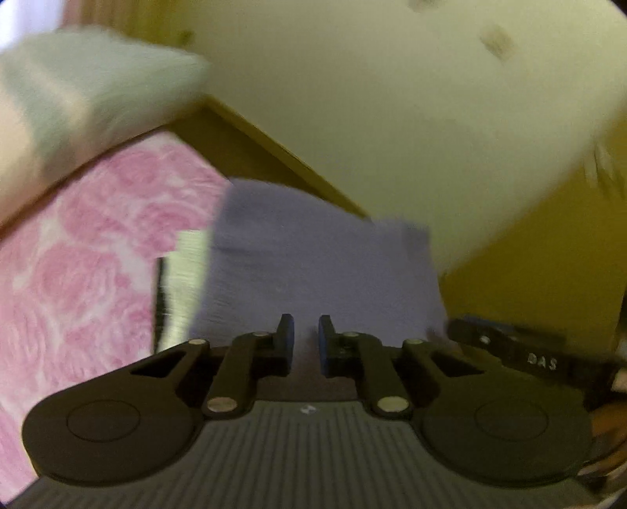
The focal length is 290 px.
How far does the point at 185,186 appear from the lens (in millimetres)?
449

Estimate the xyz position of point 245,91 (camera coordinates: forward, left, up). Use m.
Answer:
(1.202, 0.292, 0.738)

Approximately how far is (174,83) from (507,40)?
0.960 m

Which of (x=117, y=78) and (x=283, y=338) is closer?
(x=283, y=338)

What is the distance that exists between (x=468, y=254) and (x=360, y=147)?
24.70 inches

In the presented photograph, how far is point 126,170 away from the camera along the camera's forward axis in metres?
0.424

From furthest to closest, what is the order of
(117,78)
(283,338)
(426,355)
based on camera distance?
(117,78), (283,338), (426,355)

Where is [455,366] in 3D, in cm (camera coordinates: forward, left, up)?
(7.6, -4.5, -3.5)

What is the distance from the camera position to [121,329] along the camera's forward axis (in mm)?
281

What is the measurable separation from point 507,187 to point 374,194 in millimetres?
548

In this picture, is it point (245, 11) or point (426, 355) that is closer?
point (426, 355)

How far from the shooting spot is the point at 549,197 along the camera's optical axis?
759 mm

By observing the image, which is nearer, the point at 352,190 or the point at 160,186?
the point at 160,186

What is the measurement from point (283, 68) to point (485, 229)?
1037 mm

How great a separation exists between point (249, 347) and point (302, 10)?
3.984 feet

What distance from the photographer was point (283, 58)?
1.008 meters

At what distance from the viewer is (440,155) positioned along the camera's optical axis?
94.7 cm

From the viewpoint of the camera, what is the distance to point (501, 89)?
2.277 feet

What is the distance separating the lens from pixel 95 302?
0.288 metres

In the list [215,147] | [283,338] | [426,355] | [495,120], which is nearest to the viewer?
[426,355]

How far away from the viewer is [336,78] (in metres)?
0.971

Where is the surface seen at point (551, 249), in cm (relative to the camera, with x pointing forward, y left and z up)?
(71.5, -79.3, 0.6)

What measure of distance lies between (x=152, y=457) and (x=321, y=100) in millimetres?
1199
